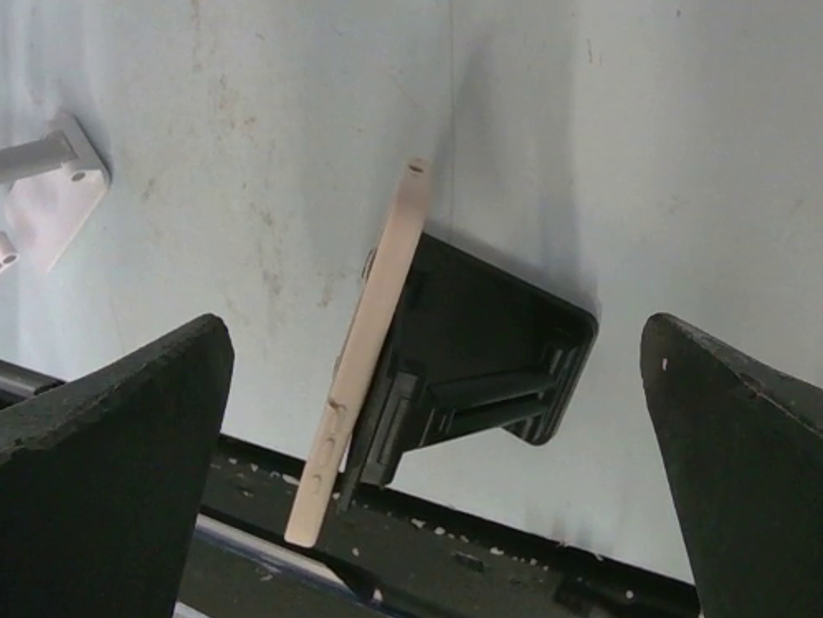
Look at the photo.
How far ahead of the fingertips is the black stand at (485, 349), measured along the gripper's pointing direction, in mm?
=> Approx. 87 mm.
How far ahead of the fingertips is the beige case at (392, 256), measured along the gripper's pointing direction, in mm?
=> Approx. 65 mm.
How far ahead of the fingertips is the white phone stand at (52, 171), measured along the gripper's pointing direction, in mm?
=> Approx. 239 mm.
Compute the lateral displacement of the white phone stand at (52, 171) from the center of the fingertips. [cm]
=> Left 24.3 cm.
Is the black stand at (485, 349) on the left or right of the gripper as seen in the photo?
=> Right.
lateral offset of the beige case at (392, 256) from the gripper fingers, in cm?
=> Left 1.4 cm.
